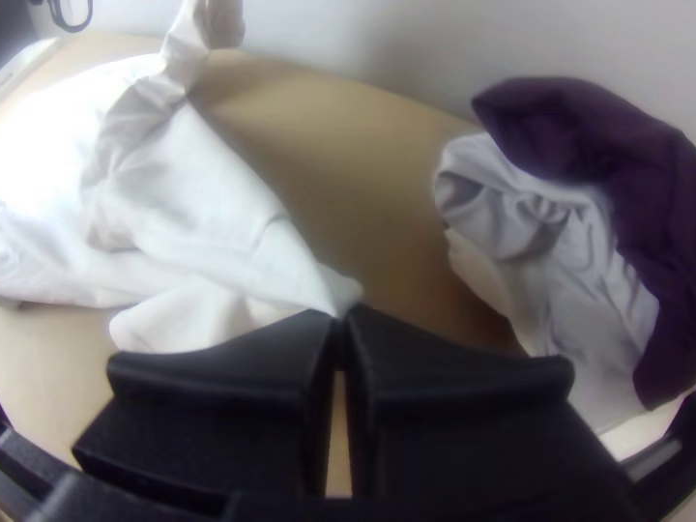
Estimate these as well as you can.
Pixel (449, 147) appears at a camera distance of 22.2 centimeters.
Of pixel (565, 62) and pixel (144, 38), the one with the larger depth is pixel (144, 38).
The distance from the camera to pixel (574, 43) is 30.8 centimeters.
Straight-line distance, pixel (525, 264) to pixel (449, 147): 10.2 centimeters.
Looking through the camera, pixel (356, 155) is about 34.3 centimeters away.
The distance from the camera to pixel (525, 264) exceeds that to pixel (528, 170) by 5.5 centimeters.
